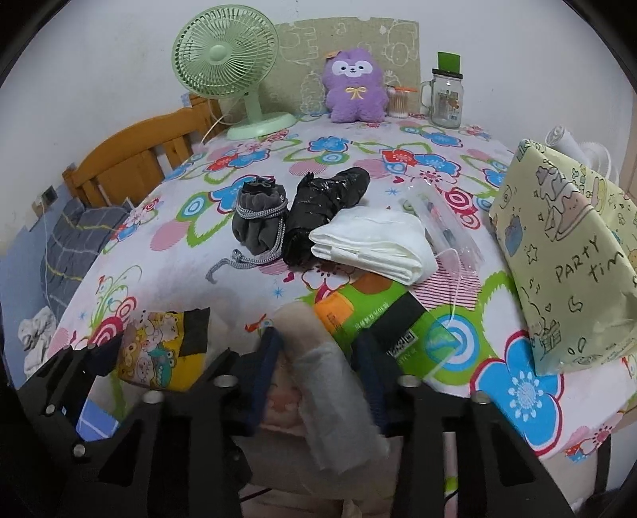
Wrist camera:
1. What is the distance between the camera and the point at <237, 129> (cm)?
46.9 cm
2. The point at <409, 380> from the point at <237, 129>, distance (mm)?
577 mm
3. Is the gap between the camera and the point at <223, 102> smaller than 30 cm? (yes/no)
no
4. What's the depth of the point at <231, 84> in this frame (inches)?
13.7 in
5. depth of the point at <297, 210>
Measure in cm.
17.6 cm
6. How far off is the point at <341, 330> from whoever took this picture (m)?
0.128 m
